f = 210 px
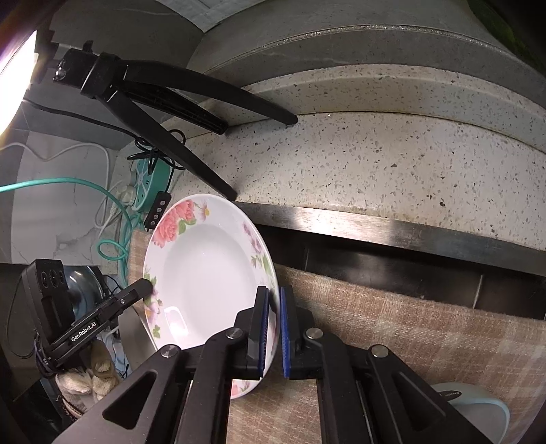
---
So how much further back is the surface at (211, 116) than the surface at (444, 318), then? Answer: The difference in camera distance, the surface at (211, 116) minus the surface at (444, 318), is 0.107 m.
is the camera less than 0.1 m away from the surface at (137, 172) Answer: no
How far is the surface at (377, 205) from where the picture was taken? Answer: The surface at (377, 205) sits 0.146 m from the camera.
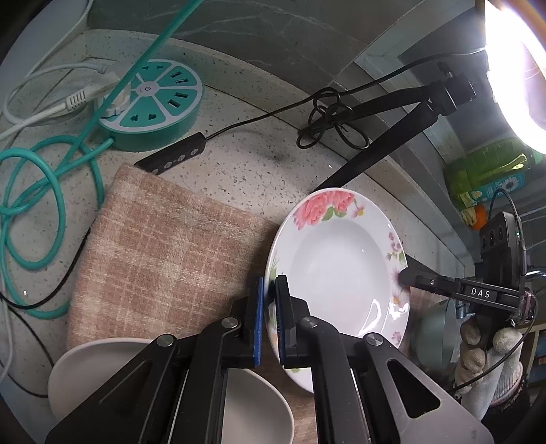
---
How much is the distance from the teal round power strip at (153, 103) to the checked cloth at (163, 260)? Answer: In the real scene, the teal round power strip at (153, 103) and the checked cloth at (163, 260) are separated by 0.142 m, point to point.
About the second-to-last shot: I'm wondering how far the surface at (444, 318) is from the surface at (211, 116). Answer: Measured point to point, the surface at (211, 116) and the surface at (444, 318) are 0.267 m apart.
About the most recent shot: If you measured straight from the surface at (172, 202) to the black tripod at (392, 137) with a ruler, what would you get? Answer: The surface at (172, 202) and the black tripod at (392, 137) are 0.186 m apart.
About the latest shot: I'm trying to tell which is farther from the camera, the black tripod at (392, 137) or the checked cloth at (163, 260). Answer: Of the black tripod at (392, 137) and the checked cloth at (163, 260), the more distant from the viewpoint is the black tripod.
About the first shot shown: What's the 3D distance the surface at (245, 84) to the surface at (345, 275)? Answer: The direct distance between the surface at (245, 84) and the surface at (345, 275) works out to 0.193 m.
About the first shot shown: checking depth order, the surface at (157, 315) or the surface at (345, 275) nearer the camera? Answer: Out of the surface at (157, 315) and the surface at (345, 275), closest to the camera is the surface at (345, 275).
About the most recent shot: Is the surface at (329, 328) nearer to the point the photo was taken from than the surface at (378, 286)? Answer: yes
